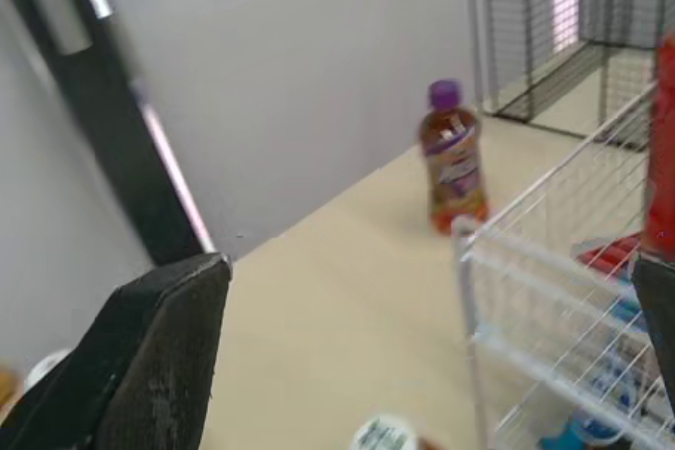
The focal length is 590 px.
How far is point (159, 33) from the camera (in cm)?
66.5
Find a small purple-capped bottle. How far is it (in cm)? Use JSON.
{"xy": [453, 155], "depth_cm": 53.9}
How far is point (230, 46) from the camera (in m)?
0.729
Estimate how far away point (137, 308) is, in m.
0.073
